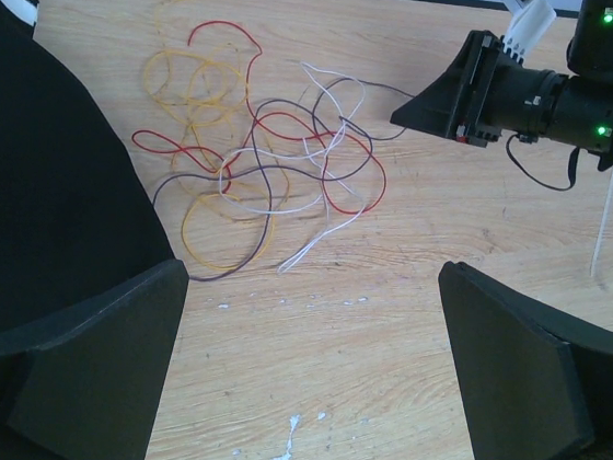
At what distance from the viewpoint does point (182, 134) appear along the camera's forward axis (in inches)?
16.46

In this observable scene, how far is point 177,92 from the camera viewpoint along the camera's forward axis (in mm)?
433

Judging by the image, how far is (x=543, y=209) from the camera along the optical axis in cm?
52.4

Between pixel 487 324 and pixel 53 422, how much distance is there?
0.10 meters

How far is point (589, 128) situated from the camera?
0.32m

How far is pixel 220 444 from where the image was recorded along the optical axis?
335 mm

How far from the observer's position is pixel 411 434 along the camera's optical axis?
1.247 ft

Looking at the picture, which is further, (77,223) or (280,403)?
(280,403)

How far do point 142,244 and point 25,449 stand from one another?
11.29 inches

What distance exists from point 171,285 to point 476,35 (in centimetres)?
36.1

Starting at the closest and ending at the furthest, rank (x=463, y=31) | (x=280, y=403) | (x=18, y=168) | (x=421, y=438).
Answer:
(x=18, y=168) < (x=280, y=403) < (x=421, y=438) < (x=463, y=31)

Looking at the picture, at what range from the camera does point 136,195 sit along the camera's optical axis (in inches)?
13.95

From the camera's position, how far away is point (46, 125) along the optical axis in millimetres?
322

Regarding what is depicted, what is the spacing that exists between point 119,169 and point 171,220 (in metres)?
0.06

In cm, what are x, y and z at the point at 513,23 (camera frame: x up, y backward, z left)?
(18.2, -36.9, -18.3)

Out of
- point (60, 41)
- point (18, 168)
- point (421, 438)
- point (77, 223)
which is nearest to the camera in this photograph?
point (18, 168)

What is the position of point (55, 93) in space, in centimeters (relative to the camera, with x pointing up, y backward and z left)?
(10.8, -33.5, 20.0)

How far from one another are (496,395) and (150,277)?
0.10m

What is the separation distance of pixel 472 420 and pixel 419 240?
0.35 m

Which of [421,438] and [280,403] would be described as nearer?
[280,403]

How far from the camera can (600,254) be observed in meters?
0.52

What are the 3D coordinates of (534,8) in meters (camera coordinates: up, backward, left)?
(0.195, -0.367, -0.200)

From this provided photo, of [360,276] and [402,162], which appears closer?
[360,276]
